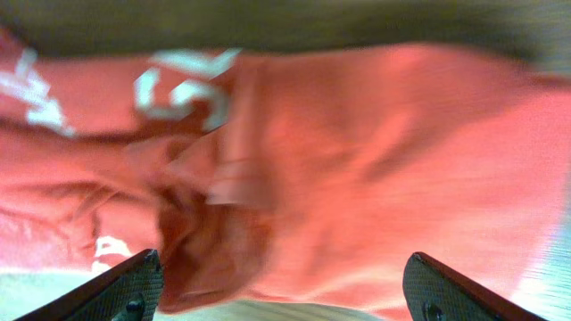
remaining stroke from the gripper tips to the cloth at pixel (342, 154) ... 2.8 inches.
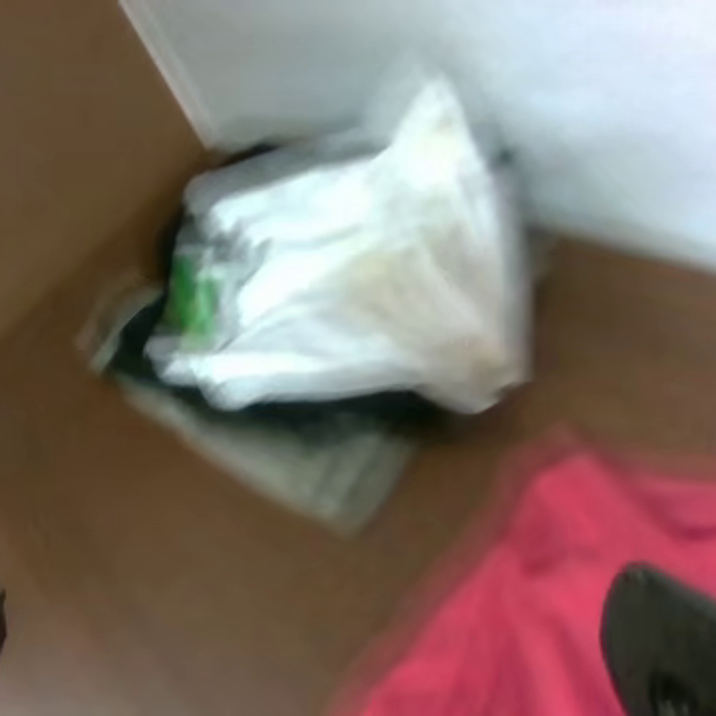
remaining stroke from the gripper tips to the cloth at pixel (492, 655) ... 5.8 inches.
